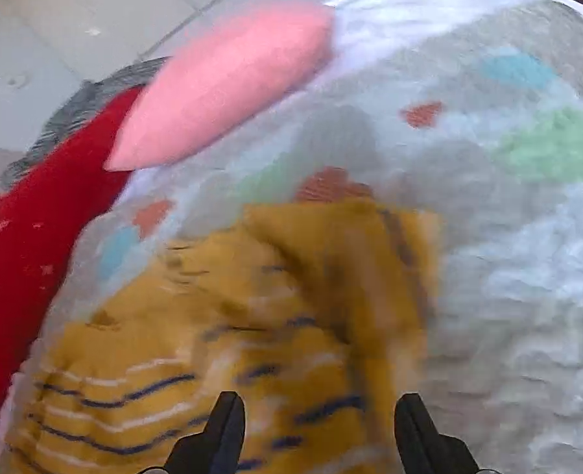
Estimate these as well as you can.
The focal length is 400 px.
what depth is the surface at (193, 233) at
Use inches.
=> 17.7
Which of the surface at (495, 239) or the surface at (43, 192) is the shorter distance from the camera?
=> surface at (495, 239)
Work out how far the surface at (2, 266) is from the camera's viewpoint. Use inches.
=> 22.5
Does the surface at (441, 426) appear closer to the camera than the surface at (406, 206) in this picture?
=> Yes.
